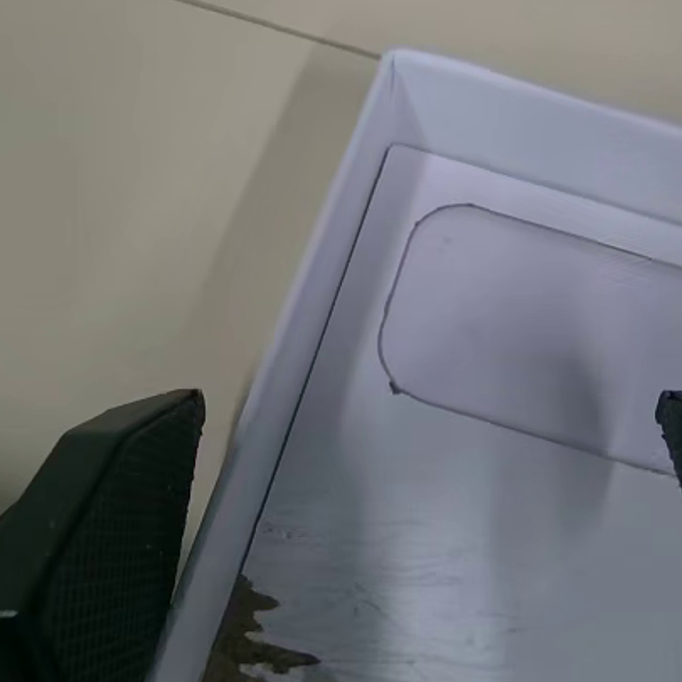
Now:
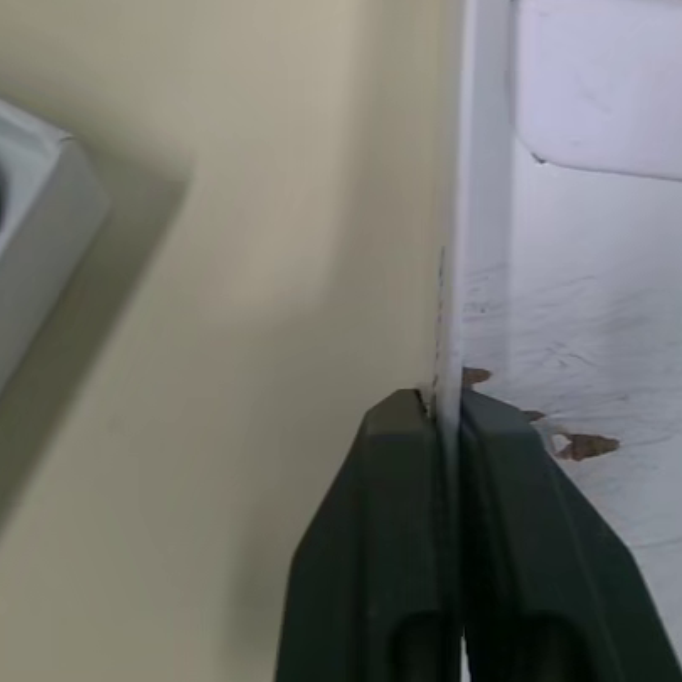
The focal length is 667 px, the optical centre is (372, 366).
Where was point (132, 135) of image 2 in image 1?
hidden
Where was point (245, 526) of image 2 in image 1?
out of view
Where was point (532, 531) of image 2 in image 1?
on the gripper
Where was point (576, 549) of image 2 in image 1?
on the gripper
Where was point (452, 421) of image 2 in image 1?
on the gripper
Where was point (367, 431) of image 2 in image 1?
on the gripper
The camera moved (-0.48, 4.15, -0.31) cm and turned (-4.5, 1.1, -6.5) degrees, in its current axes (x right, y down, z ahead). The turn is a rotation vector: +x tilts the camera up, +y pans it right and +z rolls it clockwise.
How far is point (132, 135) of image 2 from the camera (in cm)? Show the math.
Same point in image 1: hidden, so can't triangulate
Depth by eye: about 12.1 cm
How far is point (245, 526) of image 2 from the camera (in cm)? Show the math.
Same point in image 1: out of view, so can't triangulate
Depth by eye: about 10.6 cm
